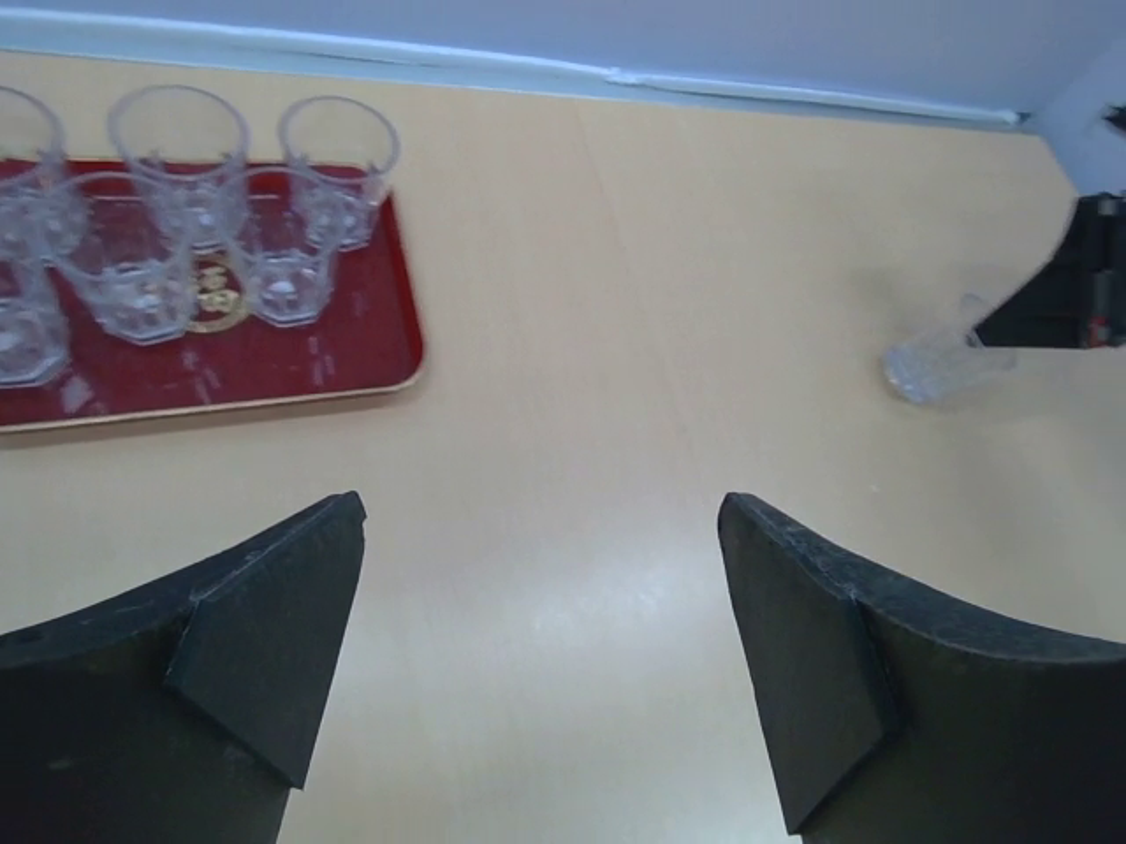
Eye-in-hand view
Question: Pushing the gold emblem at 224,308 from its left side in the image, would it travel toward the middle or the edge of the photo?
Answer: The middle

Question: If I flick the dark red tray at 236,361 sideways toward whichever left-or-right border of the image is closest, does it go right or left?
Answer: Left

